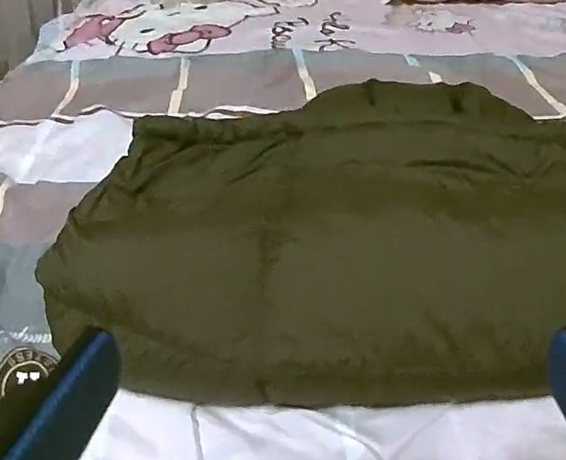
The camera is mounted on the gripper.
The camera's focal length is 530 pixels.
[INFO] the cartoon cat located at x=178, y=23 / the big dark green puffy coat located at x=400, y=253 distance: 0.807 m
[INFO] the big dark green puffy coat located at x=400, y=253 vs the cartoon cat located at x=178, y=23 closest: the big dark green puffy coat
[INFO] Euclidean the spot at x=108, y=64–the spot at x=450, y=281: 0.725 m
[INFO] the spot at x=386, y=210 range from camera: 0.362 m
